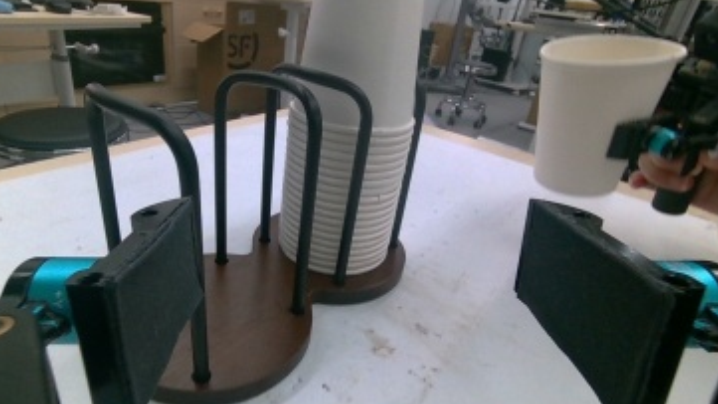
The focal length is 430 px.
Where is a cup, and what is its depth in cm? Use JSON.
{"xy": [605, 74], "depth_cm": 24.6}
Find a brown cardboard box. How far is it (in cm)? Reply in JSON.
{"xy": [241, 44], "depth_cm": 260.4}
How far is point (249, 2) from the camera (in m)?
2.504
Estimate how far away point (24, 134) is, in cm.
101.7
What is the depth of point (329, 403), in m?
0.202
